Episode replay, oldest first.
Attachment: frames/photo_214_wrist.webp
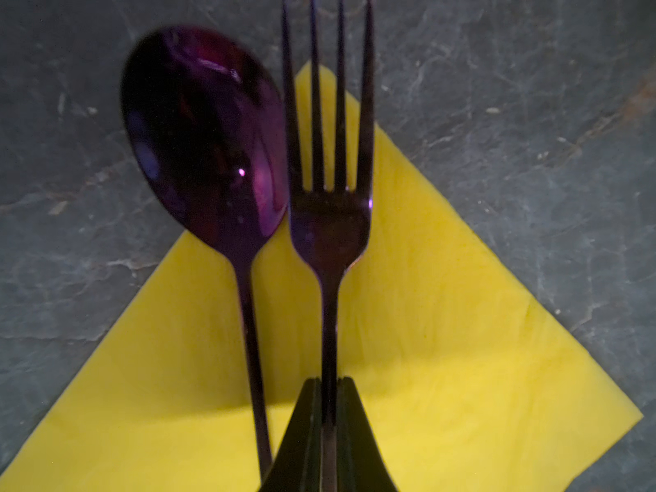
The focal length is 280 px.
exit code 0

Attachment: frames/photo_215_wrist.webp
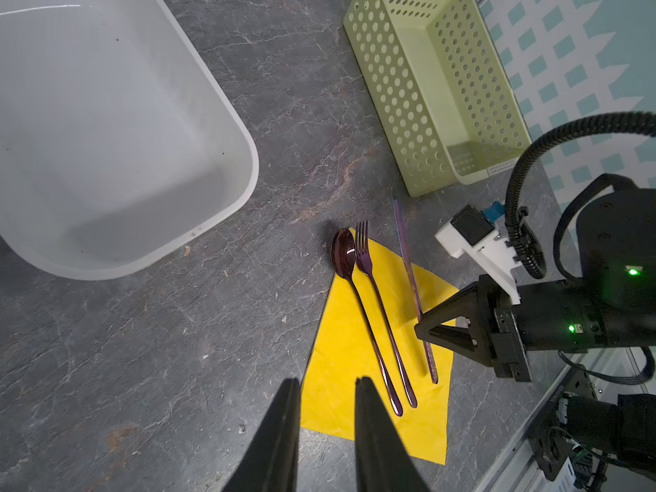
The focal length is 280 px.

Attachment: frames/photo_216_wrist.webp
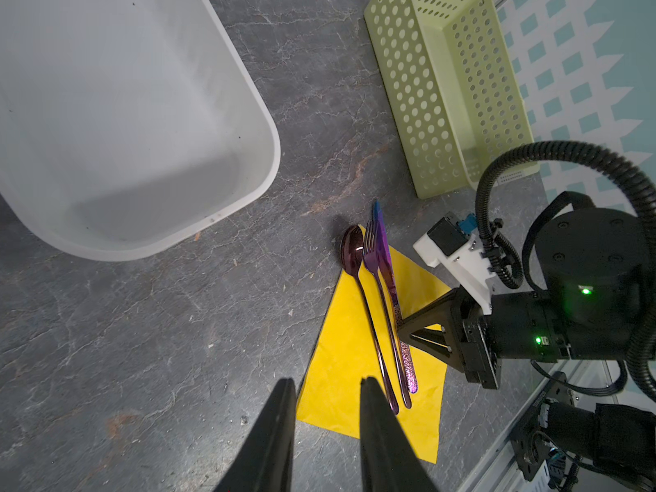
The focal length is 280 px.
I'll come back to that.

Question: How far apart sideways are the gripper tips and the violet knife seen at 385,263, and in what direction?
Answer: 76 mm to the right.

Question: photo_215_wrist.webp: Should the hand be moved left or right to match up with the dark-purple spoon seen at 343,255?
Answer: Right.

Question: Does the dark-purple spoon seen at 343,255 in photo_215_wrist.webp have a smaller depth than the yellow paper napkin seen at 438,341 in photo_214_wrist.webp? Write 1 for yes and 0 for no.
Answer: 0

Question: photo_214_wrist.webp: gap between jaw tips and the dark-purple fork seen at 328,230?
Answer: 55 mm.

